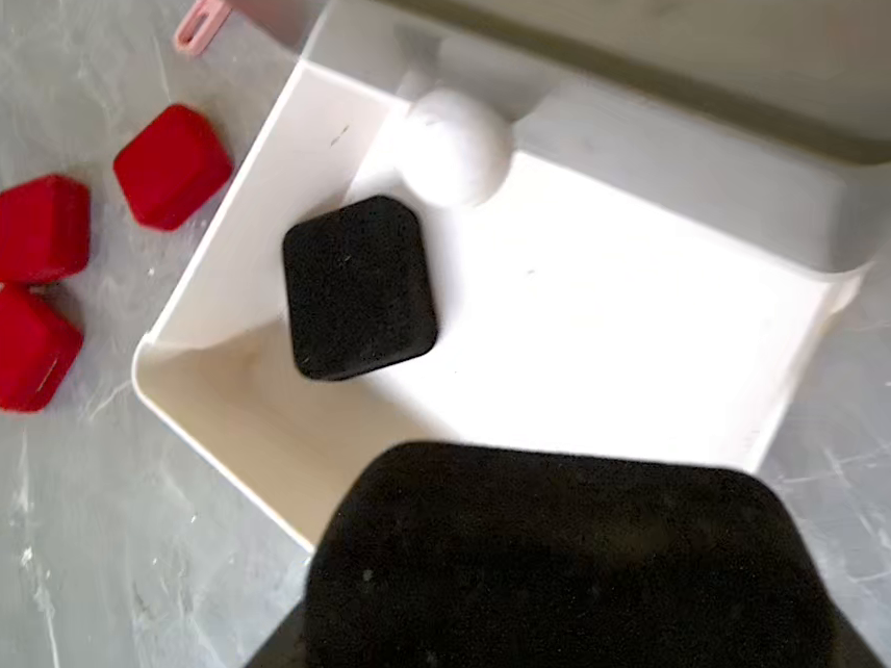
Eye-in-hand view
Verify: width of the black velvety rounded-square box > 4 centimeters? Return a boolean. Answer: True
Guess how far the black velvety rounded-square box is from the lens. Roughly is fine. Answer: About 27 centimeters.
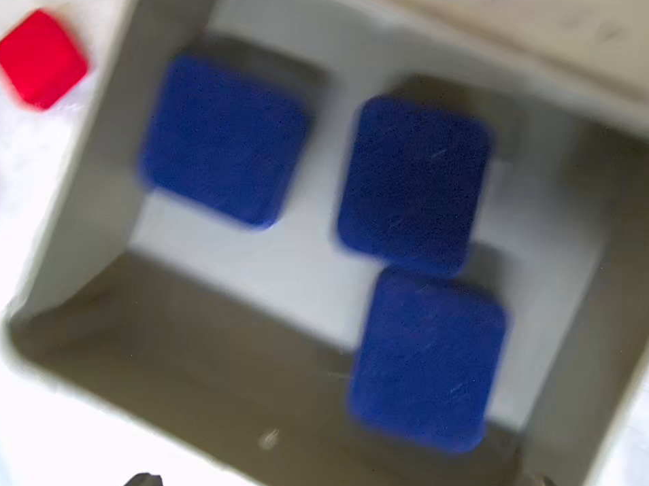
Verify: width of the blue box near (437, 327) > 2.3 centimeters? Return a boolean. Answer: True
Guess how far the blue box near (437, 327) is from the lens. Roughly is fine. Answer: About 17 centimeters.
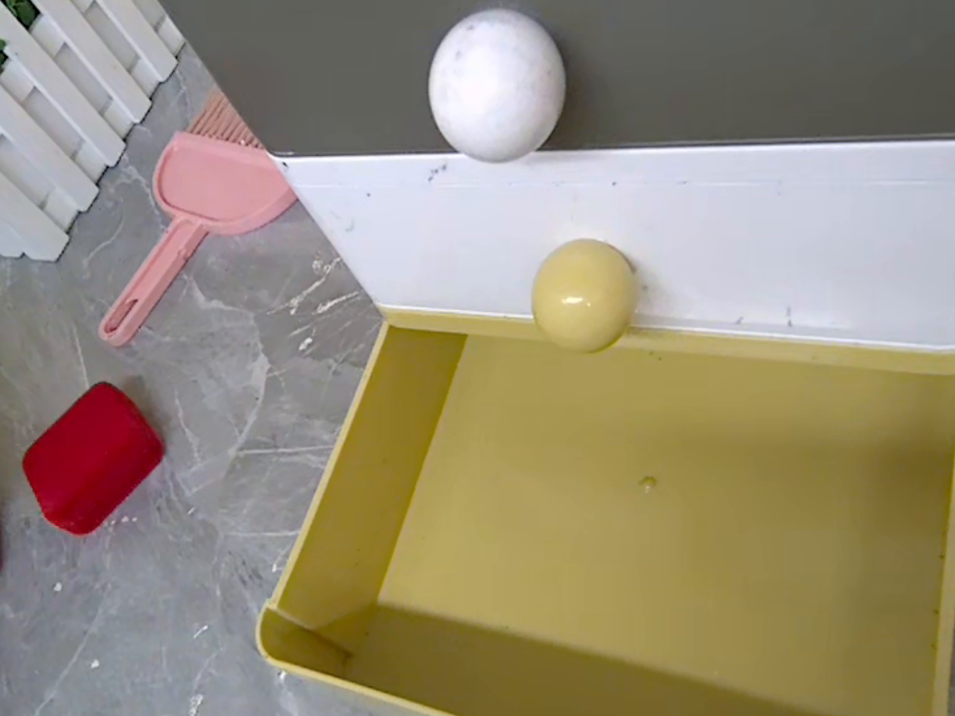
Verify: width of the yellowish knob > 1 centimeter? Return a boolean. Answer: True
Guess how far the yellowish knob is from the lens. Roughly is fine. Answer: About 23 centimeters.
